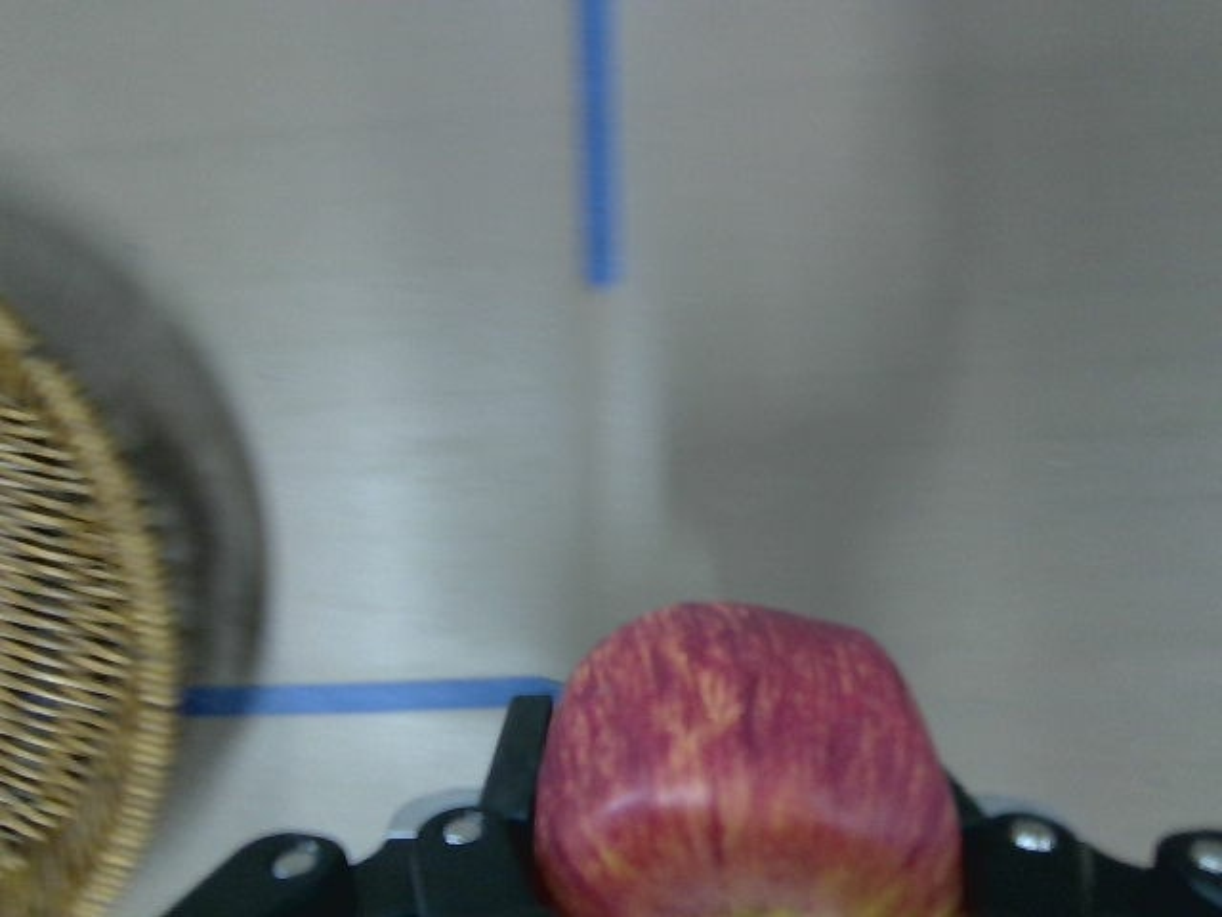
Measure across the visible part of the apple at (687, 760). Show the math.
Physical size ≈ 5.3 cm
Opposite edges: (543, 760), (938, 760)
Apparent size = 938 - 543 = 395 px
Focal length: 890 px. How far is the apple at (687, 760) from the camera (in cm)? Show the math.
Distance = focal length * physical size / apparent size = 890 * 5.3 / 395 = 11.9 cm
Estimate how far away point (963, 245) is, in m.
0.238
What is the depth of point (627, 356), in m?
0.247
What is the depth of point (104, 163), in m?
0.249
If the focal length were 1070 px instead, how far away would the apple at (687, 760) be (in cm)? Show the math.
Distance = focal length * physical size / apparent size = 1070 * 5.3 / 395 = 14.4 cm
